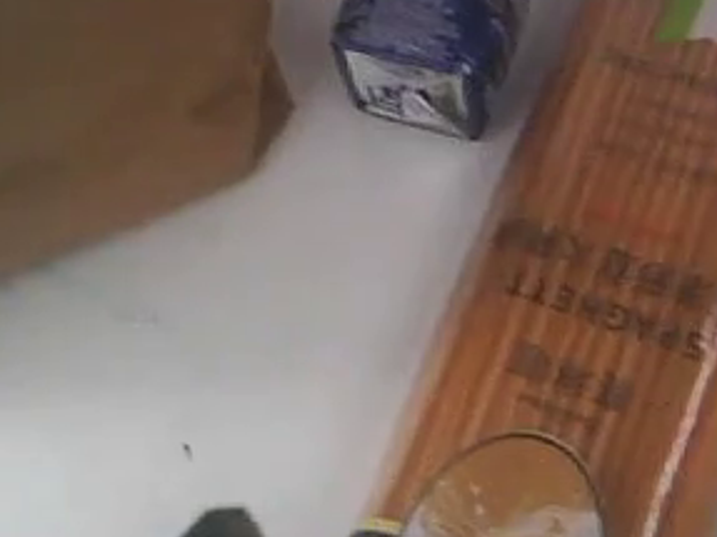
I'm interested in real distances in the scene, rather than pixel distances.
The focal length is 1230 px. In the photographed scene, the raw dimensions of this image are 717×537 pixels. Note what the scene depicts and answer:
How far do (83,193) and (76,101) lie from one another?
0.045 m

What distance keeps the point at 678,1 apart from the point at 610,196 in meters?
0.068

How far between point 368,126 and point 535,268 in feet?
0.291

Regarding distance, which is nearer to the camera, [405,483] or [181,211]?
[405,483]

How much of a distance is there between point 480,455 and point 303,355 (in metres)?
0.076

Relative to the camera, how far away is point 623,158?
34.1 cm

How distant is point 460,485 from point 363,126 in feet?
0.437

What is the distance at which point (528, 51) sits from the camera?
391 mm

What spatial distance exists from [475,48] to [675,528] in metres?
0.141

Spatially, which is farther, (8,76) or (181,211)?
(181,211)

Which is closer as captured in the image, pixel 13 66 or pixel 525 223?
pixel 13 66

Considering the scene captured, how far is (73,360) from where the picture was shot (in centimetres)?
38.5

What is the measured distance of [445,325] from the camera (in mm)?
341

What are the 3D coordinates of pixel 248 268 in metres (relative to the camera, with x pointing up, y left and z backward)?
(0.000, 0.034, -0.384)

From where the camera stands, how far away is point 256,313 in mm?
377

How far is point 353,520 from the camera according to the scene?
13.56 inches

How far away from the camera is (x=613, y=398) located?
31.3 cm

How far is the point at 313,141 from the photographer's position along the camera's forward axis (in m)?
0.397

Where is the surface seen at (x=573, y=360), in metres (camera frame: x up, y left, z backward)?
(-0.024, -0.056, -0.319)

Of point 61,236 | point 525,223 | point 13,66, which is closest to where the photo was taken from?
point 13,66

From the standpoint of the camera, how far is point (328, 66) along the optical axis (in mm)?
407

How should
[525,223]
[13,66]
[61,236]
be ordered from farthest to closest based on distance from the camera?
1. [61,236]
2. [525,223]
3. [13,66]

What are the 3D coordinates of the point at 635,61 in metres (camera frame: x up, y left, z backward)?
(0.061, -0.081, -0.354)
